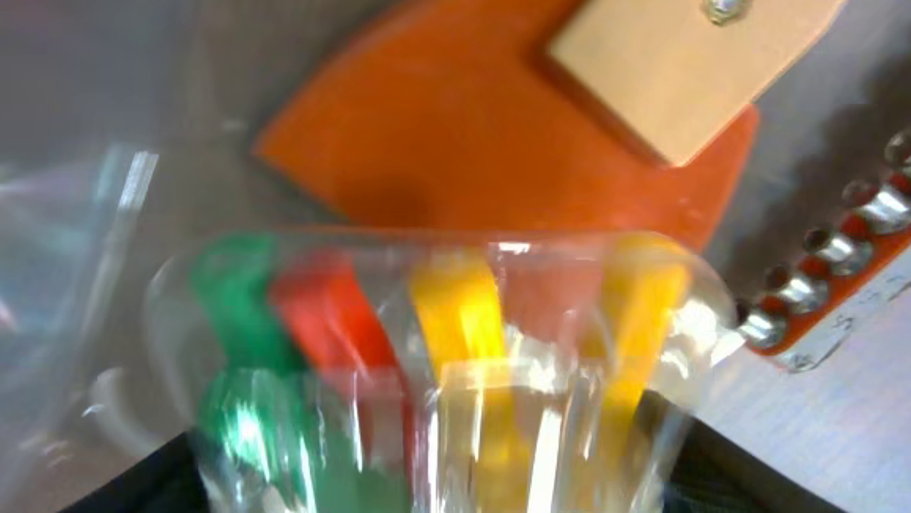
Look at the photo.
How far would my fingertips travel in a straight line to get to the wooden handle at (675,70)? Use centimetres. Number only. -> 7.4
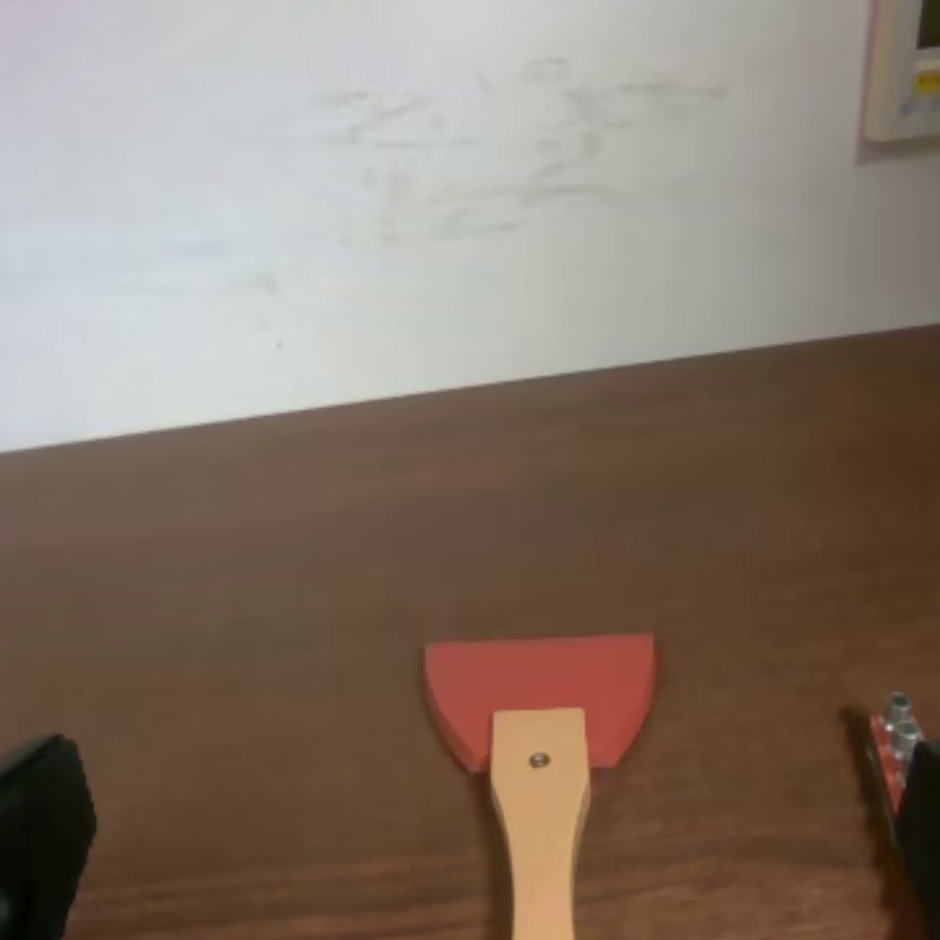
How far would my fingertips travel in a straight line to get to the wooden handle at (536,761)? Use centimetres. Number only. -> 21.8
